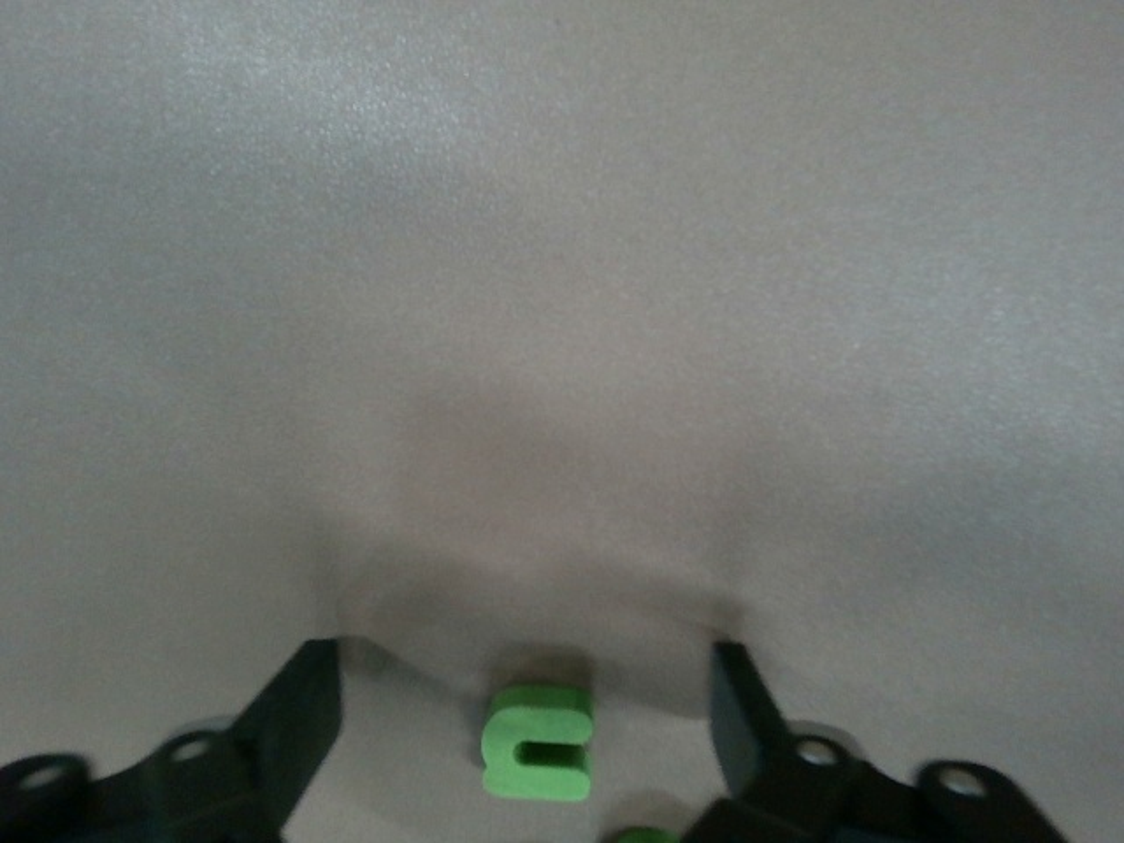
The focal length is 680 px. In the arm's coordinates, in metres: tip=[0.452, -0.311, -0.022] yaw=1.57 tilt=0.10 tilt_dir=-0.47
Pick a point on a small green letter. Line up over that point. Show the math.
Small green letter: pixel (540, 724)
Going straight down, the gripper lands at: (524, 686)
Offset right in the picture ≈ 0.005 m
Offset up in the picture ≈ 0.003 m
Picture right, in the arm's axes = (cos(yaw), sin(yaw)) = (cos(1.57), sin(1.57)) = (0.001, 1.000)
Picture up, in the arm's axes = (-sin(yaw), cos(yaw)) = (-1.000, 0.001)
Move = offset right × picture right + offset up × picture up = 0.005 × (0.001, 1.000) + 0.003 × (-1.000, 0.001) = (-0.003, 0.005) m
Goal = tip + move = (0.452, -0.311) + (-0.003, 0.005) = (0.449, -0.306) m
Length of the move = √((-0.003)² + 0.005²) = 0.006 m
Already lined up (within 0.02 m)? 0.006 < 0.02, so yes
